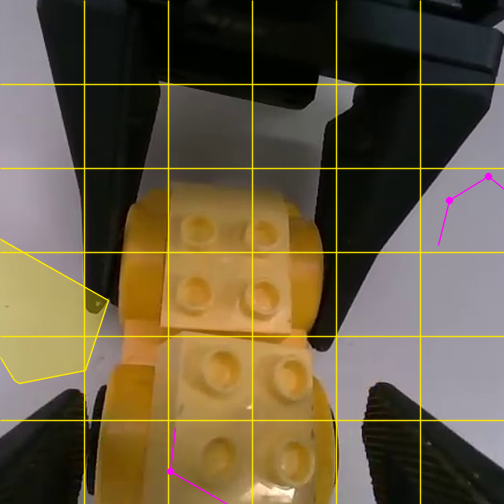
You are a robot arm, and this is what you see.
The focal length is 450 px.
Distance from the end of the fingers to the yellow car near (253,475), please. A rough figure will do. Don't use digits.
thirteen millimetres
